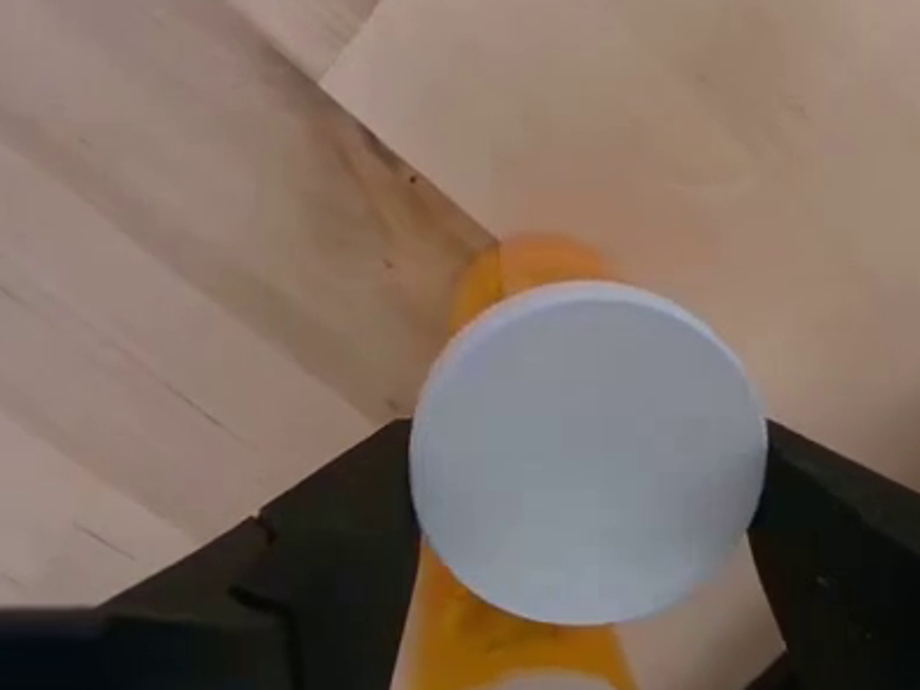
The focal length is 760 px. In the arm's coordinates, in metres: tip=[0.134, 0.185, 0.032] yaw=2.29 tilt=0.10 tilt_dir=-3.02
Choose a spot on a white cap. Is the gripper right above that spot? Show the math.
White cap: pixel (580, 454)
Spot straight below the gripper: (591, 441)
Offset right in the picture ≈ -0.004 m
Offset up in the picture ≈ 0.009 m
Picture right, in the arm's axes = (cos(yaw), sin(yaw)) = (cos(2.29), sin(2.29)) = (-0.659, 0.752)
Picture up, in the arm's axes = (-sin(yaw), cos(yaw)) = (-0.752, -0.659)
Move = offset right × picture right + offset up × picture up = -0.004 × (-0.659, 0.752) + 0.009 × (-0.752, -0.659) = (-0.004, -0.009) m
New position = tip + move = (0.134, 0.185) + (-0.004, -0.009) = (0.130, 0.176) m
Distance to move = √((-0.004)² + (-0.009)²) = 0.010 m
Lined up (within 0.02 m)? 0.010 < 0.02, so yes
